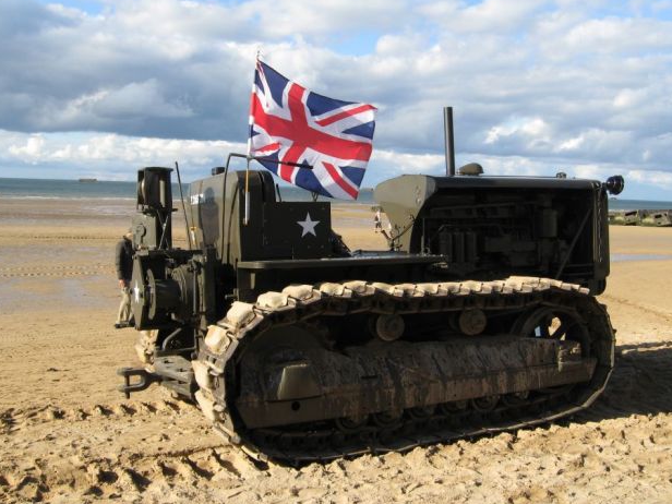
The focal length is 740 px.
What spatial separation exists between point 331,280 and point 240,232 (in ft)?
3.33

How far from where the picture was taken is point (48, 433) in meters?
6.80

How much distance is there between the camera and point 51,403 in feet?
25.5

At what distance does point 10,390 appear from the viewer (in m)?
8.25

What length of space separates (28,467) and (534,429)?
457 centimetres

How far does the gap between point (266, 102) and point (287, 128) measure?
0.32 meters

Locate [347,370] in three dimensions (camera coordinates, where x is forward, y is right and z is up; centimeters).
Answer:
(642, 10, -103)

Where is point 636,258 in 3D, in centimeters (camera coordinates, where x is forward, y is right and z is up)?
(2619, 1066, -21)

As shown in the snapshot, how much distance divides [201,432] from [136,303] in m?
1.36

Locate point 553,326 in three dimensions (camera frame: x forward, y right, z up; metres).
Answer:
(10.44, 3.08, -1.06)

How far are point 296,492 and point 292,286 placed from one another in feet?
5.31

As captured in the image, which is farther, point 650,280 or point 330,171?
point 650,280

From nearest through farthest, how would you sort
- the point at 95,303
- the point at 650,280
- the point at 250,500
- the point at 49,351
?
the point at 250,500 → the point at 49,351 → the point at 95,303 → the point at 650,280

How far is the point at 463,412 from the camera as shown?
23.1ft

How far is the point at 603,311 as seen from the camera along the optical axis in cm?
749

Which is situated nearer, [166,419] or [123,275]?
[166,419]

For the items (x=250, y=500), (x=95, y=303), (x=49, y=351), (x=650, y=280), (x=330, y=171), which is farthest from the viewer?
(x=650, y=280)

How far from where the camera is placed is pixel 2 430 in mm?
6837

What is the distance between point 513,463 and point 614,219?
1768 inches

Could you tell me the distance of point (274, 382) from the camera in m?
6.06

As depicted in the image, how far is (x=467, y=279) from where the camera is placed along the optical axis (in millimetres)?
8114

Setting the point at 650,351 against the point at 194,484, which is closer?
the point at 194,484

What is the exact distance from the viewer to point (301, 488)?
5.59 m
